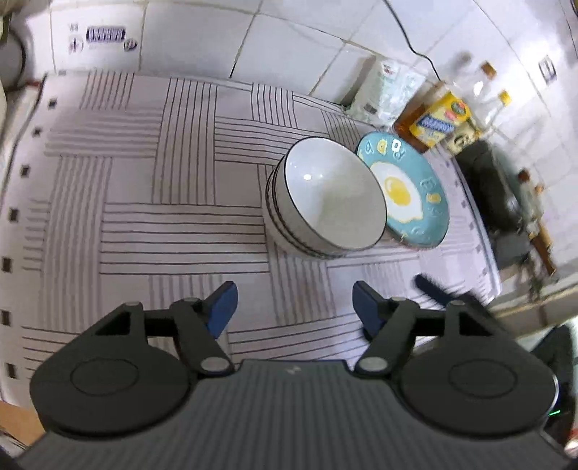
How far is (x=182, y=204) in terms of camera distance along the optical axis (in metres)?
0.28

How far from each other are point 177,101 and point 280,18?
0.605 feet

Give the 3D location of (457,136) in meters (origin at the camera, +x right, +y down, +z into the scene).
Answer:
(0.373, -0.200, 0.507)

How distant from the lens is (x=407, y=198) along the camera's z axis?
0.41m

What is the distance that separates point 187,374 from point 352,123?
489 millimetres

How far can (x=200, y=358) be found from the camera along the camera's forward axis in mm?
62

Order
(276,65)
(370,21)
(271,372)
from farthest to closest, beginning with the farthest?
1. (276,65)
2. (370,21)
3. (271,372)

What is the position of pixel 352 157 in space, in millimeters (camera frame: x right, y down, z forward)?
(64, -72, 280)

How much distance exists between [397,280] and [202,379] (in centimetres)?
35.7

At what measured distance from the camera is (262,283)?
281 millimetres

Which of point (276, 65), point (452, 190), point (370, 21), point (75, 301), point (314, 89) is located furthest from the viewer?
point (452, 190)

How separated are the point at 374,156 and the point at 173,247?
323mm

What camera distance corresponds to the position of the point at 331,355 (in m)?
0.28

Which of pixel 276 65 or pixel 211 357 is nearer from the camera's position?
pixel 211 357

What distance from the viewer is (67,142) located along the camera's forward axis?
0.754 ft

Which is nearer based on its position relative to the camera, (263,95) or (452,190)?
(263,95)

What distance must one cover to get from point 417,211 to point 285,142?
234mm

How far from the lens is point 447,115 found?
1.427 ft

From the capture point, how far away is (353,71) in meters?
0.41

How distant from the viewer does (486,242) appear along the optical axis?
0.55m

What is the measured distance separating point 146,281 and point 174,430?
0.23 m

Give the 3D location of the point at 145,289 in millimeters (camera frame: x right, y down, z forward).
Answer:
(-142, 62, 227)

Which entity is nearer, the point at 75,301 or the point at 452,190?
the point at 75,301
